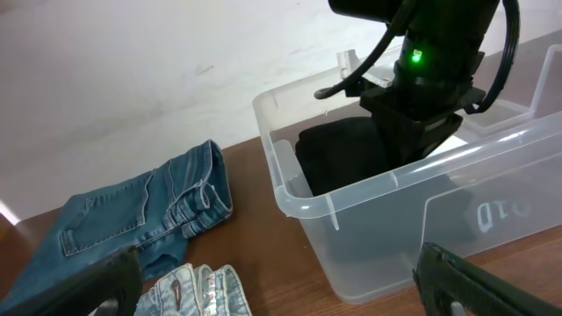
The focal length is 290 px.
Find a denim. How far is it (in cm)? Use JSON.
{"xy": [149, 211], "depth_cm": 40.7}
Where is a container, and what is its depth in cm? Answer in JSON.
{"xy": [472, 197], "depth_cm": 20.7}
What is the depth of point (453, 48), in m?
0.21
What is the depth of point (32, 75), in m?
0.53
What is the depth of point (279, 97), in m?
0.40
